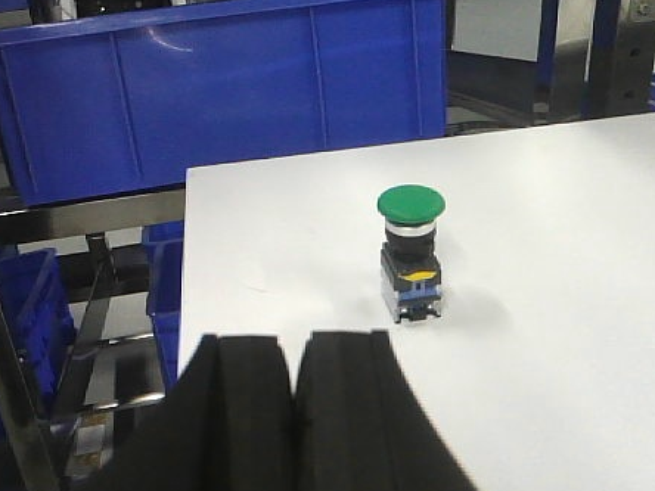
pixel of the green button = (412, 252)
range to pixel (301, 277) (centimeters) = 47.3
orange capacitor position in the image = not in view
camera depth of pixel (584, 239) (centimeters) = 48.7
